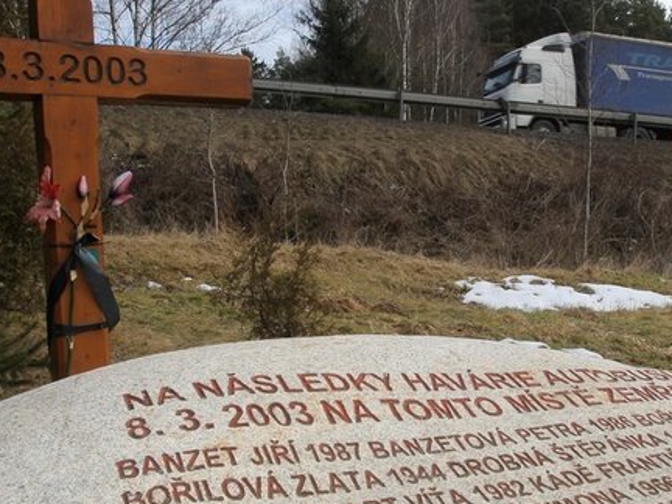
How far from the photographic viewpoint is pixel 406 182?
58.6 feet

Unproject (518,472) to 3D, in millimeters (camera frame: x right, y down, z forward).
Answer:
(436, 525, 2121)

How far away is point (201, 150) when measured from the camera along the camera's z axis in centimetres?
1658

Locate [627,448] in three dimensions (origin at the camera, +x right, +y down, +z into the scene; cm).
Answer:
(79, 53, 238)

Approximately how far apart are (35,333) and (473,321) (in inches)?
139

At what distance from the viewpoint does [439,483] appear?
6.58 ft

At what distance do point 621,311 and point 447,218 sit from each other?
346 inches

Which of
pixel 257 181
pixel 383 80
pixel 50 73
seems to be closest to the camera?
pixel 50 73

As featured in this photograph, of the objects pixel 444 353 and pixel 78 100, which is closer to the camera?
pixel 444 353

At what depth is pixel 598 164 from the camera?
63.3 feet

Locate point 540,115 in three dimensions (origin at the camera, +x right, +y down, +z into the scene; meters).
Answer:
(4.94, -3.27, 21.85)

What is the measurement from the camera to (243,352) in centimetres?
244

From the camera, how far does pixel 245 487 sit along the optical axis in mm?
1866

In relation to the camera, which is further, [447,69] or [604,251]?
[447,69]

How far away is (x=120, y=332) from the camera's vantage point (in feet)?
22.1

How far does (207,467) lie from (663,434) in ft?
4.44

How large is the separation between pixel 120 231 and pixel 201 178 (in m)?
3.19

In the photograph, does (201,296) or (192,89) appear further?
(201,296)

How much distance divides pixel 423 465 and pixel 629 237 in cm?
1675

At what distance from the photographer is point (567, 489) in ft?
6.92

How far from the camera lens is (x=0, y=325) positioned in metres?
6.63

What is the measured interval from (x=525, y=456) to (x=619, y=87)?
74.5 ft

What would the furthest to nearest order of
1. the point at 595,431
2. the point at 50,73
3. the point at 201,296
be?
the point at 201,296
the point at 50,73
the point at 595,431
